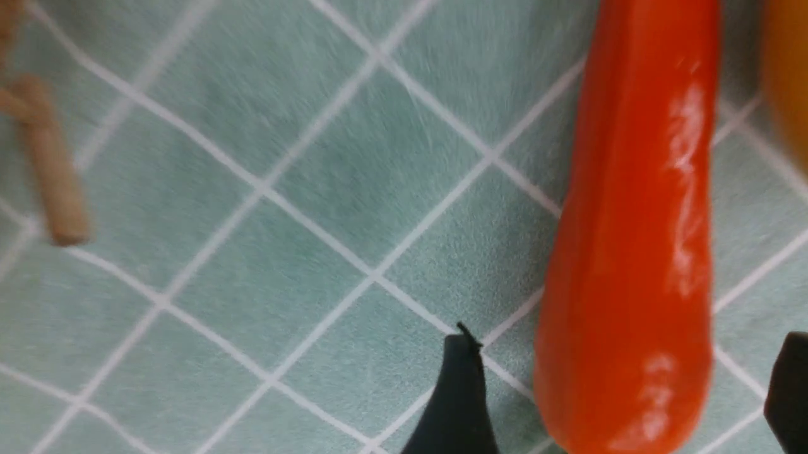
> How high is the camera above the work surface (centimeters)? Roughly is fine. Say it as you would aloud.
Sixteen centimetres.
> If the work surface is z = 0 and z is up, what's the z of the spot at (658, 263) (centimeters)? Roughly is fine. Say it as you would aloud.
Three centimetres.
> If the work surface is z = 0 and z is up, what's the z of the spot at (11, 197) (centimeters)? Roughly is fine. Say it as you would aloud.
Zero centimetres.
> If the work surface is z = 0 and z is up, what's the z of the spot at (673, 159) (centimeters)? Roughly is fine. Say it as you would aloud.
Two centimetres.
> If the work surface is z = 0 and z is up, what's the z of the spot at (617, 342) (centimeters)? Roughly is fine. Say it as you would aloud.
Three centimetres.
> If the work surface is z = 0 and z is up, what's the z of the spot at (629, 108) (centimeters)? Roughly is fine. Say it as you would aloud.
Two centimetres.
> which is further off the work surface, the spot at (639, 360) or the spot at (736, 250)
The spot at (639, 360).
